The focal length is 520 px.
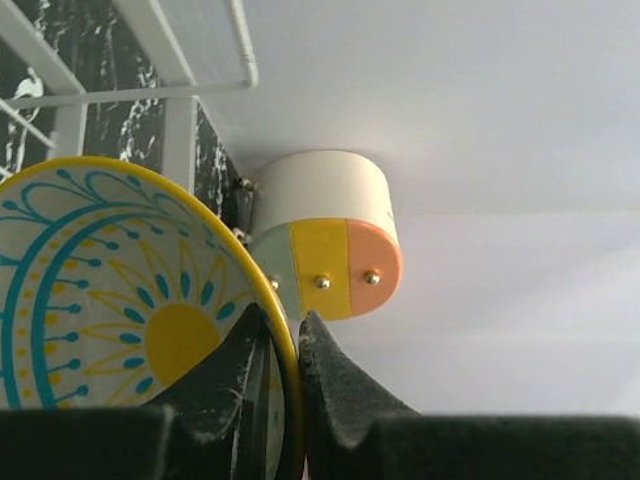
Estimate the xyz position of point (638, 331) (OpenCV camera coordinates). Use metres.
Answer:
(0.564, 0.162, 0.935)

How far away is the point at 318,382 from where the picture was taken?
0.09 metres

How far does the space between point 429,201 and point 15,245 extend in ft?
2.87

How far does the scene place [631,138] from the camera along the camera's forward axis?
78.2 cm

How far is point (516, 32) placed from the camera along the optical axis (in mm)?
568

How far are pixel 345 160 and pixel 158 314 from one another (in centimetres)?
65.5

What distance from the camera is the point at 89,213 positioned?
155mm

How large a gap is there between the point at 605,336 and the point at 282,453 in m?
0.98

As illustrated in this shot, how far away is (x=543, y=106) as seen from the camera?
0.70 m

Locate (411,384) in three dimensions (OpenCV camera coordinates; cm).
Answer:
(16.2, 25.9, 92.3)

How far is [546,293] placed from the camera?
0.97 metres

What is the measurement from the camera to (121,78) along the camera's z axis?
1.345 ft

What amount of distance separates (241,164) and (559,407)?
26.72 inches

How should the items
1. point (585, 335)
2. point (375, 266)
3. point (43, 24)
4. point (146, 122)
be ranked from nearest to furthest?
point (43, 24) < point (146, 122) < point (375, 266) < point (585, 335)

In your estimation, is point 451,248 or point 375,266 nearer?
point 375,266

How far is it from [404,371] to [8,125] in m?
0.80

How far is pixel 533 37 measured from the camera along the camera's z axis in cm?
57.6

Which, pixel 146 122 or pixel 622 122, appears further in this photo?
pixel 622 122

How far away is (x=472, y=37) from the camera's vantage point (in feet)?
1.88

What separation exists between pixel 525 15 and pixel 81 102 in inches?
18.81

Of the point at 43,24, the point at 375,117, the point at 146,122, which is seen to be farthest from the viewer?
the point at 375,117

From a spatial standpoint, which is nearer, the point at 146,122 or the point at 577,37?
the point at 146,122

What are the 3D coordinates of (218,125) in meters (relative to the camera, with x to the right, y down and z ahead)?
(-0.141, -0.158, 0.706)
